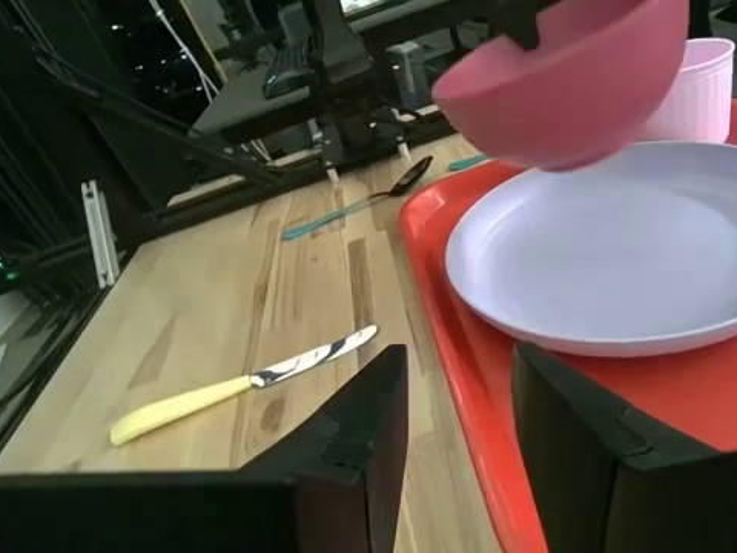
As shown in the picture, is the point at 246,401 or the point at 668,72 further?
the point at 246,401

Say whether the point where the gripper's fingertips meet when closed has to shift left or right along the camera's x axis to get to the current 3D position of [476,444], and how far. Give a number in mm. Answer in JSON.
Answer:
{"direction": "right", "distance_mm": 37}

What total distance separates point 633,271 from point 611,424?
31.9 cm

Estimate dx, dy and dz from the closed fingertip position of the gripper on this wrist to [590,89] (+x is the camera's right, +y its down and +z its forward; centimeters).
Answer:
(8.9, -11.0, 12.6)

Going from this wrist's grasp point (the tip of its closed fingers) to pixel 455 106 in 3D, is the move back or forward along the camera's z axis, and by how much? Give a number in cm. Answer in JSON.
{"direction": "forward", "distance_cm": 16.9}

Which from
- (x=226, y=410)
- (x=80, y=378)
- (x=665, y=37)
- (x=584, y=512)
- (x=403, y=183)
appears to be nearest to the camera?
(x=584, y=512)

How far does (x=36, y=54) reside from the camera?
2.099 feet

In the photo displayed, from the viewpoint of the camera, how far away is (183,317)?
536mm

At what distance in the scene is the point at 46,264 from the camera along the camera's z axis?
0.789 metres

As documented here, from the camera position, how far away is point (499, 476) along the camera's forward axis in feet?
0.786

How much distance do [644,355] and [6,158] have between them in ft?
10.242

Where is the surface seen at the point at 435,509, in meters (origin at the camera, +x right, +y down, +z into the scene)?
(0.035, 0.122, 0.259)

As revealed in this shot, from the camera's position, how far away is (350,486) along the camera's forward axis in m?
0.053

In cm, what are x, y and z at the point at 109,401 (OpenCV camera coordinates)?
(-22.4, 10.9, 45.1)

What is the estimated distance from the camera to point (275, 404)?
14.62 inches

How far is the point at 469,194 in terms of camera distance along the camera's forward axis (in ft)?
1.750

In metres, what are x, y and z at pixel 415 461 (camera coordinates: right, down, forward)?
(0.028, 0.107, 0.287)

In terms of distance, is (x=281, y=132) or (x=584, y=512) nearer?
(x=584, y=512)

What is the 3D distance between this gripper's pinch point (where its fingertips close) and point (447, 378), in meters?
0.203

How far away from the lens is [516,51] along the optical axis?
0.346 meters

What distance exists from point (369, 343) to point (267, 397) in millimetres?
86

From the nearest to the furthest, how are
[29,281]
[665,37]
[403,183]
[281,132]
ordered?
[665,37] < [403,183] < [29,281] < [281,132]

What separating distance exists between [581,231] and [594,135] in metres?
0.157

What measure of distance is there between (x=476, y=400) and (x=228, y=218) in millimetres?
543

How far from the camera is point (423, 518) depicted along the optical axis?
0.843ft

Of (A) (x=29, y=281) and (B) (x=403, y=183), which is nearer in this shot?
(B) (x=403, y=183)

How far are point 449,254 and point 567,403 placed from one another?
1.042 ft
